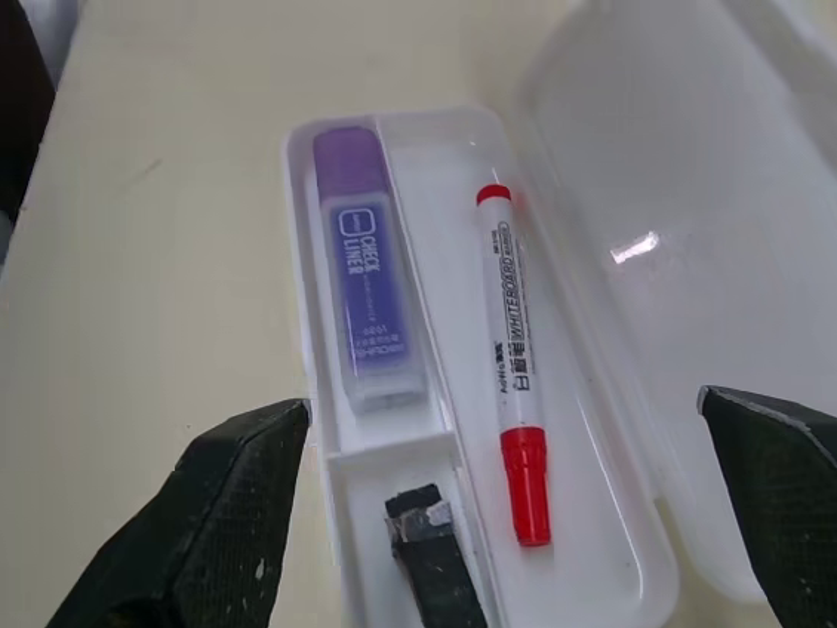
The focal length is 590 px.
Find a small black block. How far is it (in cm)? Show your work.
Position in the image: (431, 568)
Edges: (408, 574), (463, 556)
Apparent span = √((463 − 408)² + (574 − 556)²) = 58 px
Actual span ≈ 1.5 cm
Depth = focal length × actual span / apparent span = 590 × 1.5 / 58 = 15.3 cm
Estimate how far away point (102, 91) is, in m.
0.251
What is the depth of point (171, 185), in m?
0.226
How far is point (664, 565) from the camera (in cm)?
16.5
